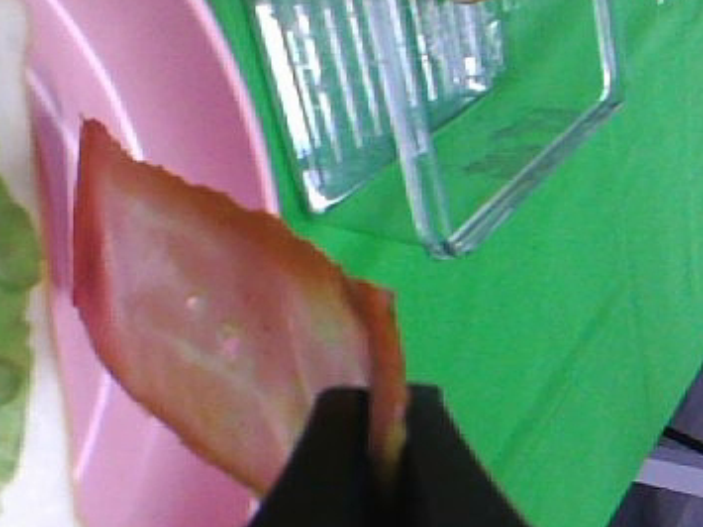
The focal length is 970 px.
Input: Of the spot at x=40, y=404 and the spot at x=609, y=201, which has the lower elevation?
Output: spot at x=609, y=201
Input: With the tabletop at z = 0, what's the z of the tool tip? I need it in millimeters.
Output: 103
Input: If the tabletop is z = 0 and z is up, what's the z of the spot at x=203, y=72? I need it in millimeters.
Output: 26
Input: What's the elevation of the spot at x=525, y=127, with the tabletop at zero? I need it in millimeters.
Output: 29
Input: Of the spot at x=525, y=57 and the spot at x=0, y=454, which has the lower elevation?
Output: spot at x=525, y=57
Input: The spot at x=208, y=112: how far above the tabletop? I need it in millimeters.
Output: 24
